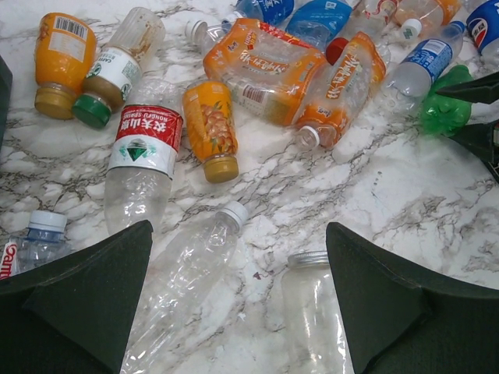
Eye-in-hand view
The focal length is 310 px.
How far to the side of the end effector does the red label at pixel column 144, row 148 lie (centimetres)? Tell me briefly.
Answer:
Approximately 10.7 cm left.
The white cap at pixel column 235, row 213, left of the hand or right of it? Tell me briefly.
Answer:
Left!
how much further forward from the jaw tips to the red label at pixel column 144, row 148
In centimetres, please. Answer in a sentence.
Answer:
That'd be 16.1 cm.
